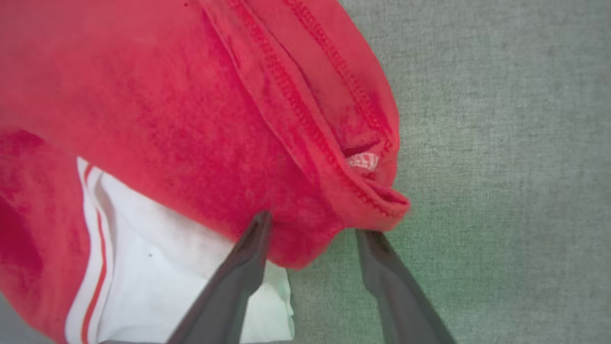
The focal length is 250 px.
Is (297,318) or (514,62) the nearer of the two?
(514,62)

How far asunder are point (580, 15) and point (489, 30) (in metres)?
0.04

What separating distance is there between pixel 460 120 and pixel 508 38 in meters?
0.04

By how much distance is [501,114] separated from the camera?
0.10 metres

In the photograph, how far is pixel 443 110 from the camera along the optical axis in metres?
0.10

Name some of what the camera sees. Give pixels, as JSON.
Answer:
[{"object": "stitched hem", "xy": [336, 144]}]

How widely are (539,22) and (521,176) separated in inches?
2.53

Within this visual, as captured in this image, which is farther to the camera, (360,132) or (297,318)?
(297,318)

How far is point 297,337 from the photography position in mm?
122

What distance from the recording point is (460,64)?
104mm

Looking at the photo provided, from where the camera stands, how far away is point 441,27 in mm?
105

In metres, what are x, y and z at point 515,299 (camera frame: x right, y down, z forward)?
(0.088, 0.054, 0.102)

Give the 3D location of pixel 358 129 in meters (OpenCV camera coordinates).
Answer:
(0.021, -0.017, 0.100)

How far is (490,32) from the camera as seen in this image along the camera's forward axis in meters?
0.10

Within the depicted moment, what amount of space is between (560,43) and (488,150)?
0.05 m

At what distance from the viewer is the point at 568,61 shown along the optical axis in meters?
0.10

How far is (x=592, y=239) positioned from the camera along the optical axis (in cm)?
9.6
